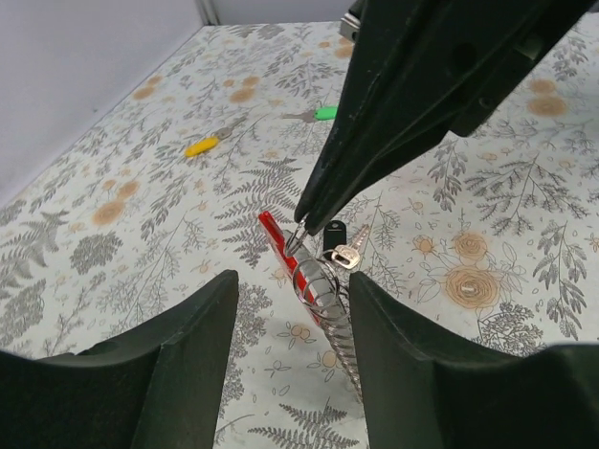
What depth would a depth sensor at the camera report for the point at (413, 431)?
That's 6.8 cm.

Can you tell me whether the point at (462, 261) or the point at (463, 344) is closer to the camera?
The point at (463, 344) sits closer.

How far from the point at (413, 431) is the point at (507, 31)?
Estimated: 10.1 cm.

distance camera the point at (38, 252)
43.3 cm or so.

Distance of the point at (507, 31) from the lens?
Depth: 9.9 cm.

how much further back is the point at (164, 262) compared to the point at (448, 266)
The point at (164, 262) is farther by 6.9 cm.

